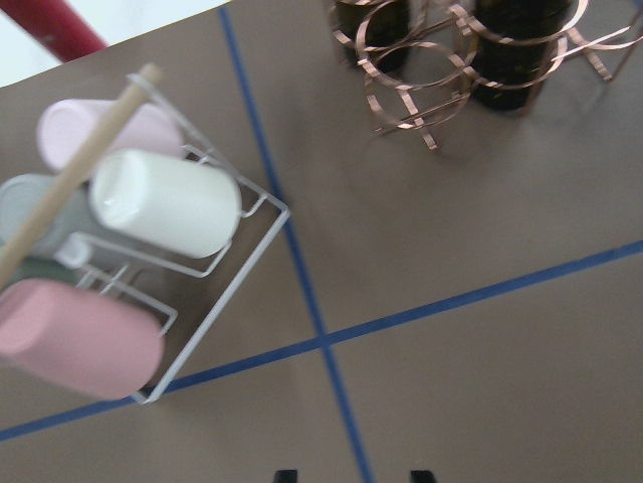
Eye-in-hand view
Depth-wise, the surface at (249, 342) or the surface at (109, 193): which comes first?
the surface at (109, 193)
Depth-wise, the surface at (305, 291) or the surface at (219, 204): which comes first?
the surface at (219, 204)
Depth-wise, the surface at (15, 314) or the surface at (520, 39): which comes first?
the surface at (15, 314)
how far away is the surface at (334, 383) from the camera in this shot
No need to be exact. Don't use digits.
four hundred seven millimetres
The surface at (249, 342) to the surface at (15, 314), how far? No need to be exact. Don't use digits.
one hundred eighty-nine millimetres
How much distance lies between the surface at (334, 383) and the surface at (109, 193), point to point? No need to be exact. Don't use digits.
two hundred thirty-eight millimetres
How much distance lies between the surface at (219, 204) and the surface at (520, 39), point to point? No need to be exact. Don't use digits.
two hundred sixty-two millimetres
